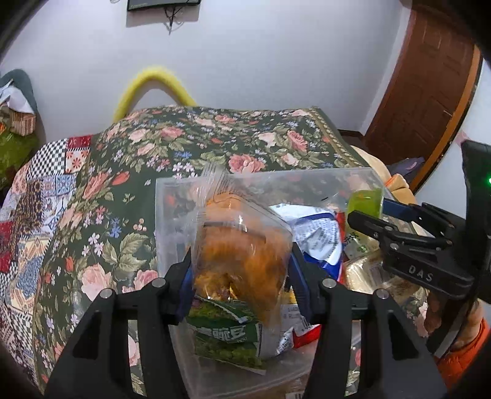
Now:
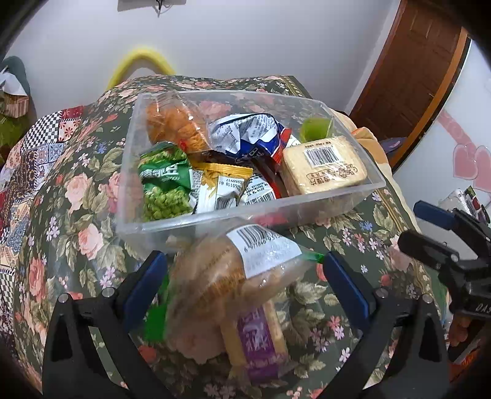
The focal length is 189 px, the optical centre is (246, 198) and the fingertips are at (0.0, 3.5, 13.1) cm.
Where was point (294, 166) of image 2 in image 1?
[355, 289]
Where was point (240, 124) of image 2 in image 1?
[301, 233]
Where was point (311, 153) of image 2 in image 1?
[373, 269]
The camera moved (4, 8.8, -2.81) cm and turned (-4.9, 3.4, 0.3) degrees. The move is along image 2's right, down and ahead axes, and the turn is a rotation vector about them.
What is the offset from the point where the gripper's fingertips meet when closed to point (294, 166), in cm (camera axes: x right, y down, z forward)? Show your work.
Same point in image 1: (355, 289)
Lens distortion: too large to triangulate
Depth ≈ 15.5 cm
Right of the camera = (x − centre x) × depth ÷ focal length = (294 − 246) × 15.5 ÷ 189 = 3.9 cm
Down from the camera = (y − centre y) × depth ÷ focal length = (166 − 198) × 15.5 ÷ 189 = -2.6 cm
From the fingertips = (right, down, depth) − fingertips = (3.9, -2.6, 15.5) − (0.0, 3.5, 13.1) = (3.9, -6.1, 2.4) cm
Between the fingers? no
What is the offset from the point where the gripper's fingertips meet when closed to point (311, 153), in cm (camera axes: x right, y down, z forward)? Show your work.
Same point in image 1: (373, 269)
Lens distortion: too large to triangulate
Depth ≈ 16.0 cm
Right of the camera ≈ 5.8 cm
Down from the camera ≈ -4.1 cm
From the fingertips = (right, down, depth) − fingertips = (5.8, -4.1, 16.0) − (0.0, 3.5, 13.1) = (5.8, -7.6, 2.9) cm
Between the fingers? no
